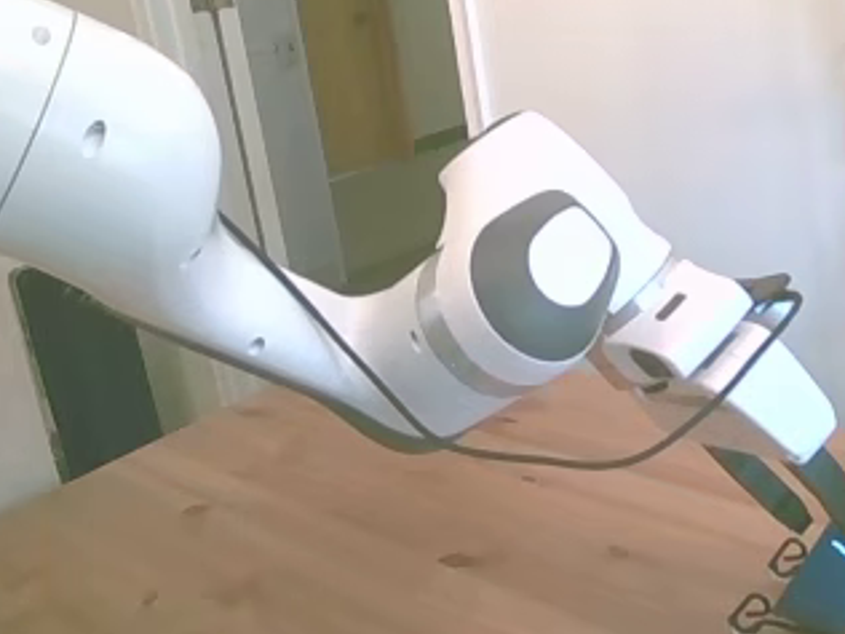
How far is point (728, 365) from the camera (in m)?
0.582
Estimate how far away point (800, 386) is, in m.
0.582
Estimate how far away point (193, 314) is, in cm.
52.6
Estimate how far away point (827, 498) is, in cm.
62.6
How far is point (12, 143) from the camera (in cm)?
40.7
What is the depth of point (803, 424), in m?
0.579
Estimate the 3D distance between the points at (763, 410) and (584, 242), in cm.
13.4
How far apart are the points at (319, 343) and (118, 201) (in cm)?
18.3
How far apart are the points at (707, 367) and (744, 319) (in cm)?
3.5
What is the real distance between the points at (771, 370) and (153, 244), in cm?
32.8
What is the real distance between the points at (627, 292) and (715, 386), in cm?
7.8
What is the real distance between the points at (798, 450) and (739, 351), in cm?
6.2
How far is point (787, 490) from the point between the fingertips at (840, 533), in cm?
4.9
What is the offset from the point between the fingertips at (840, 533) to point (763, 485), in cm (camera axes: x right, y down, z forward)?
-4.4, -2.3, 3.2
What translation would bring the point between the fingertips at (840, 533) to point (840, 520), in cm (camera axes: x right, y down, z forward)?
-1.6, -2.5, -5.7
